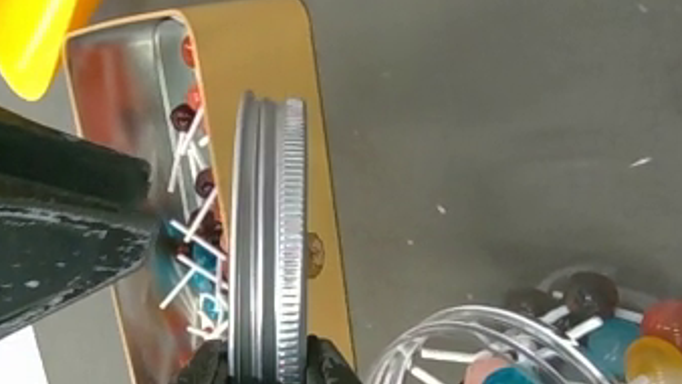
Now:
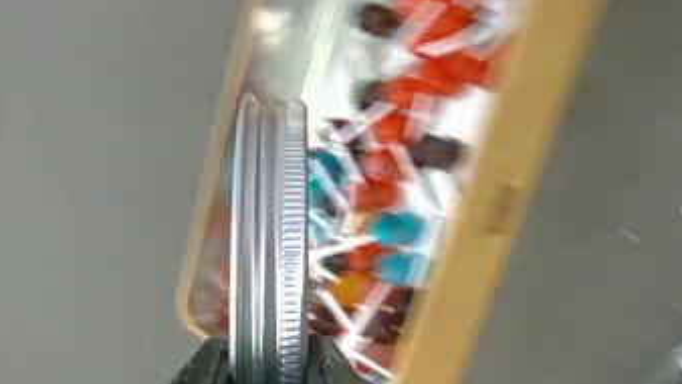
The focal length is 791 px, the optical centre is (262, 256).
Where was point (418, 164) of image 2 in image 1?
hidden
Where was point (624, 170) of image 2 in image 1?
[383, 186]
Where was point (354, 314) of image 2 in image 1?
hidden
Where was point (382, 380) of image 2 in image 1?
out of view
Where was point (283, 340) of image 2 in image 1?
moved
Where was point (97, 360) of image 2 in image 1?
out of view
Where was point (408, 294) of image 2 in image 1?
hidden
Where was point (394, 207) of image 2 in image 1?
hidden
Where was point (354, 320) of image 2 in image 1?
hidden
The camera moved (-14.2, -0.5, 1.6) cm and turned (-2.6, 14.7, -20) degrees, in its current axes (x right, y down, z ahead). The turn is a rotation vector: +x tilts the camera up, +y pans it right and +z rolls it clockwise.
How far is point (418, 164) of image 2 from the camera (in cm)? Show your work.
In image 1: hidden, so can't triangulate
Depth by eye ≈ 31.1 cm
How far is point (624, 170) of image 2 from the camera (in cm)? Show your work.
In image 1: (383, 186)
Lens distortion: small
Corrected for the turn = (383, 186) rotated by (2.6, -14.7, 20) degrees = (206, 161)
Shift in x = 206 - 624 = -418 px
Pixels from centre = 206 - 262 = -56 px
Depth = (focal length × move right - pixels from centre × move ahead) / shift = (791 × (-14.2) - (-56) × 1.6) / (-418) = (-11232.2 - (-89.6)) / (-418) = -11142.6 / (-418) = 26.7 cm
